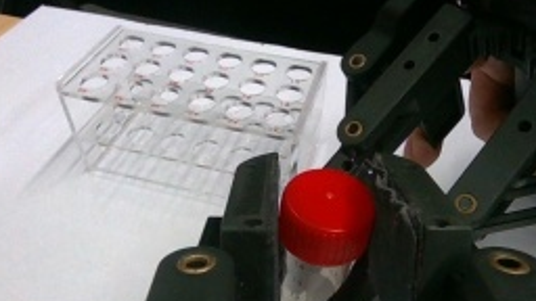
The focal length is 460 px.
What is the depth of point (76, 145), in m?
0.34
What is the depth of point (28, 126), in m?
0.36
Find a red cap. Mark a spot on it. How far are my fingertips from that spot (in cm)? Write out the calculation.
Where the fingertips would meet: pixel (321, 208), depth: about 11.4 cm
Red cap: pixel (327, 207), depth: about 9.8 cm
Ahead = object depth - fingertip depth = 9.8 - 11.4 = -1.6 cm
Right of the fingertips: about 0.0 cm
Down from the fingertips: about -0.1 cm
Straight-line distance = sqrt(ahead^2 + right^2 + down^2) = sqrt((-1.6)^2 + 0.0^2 + (-0.1)^2) = 1.6 cm
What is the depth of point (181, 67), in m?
0.30
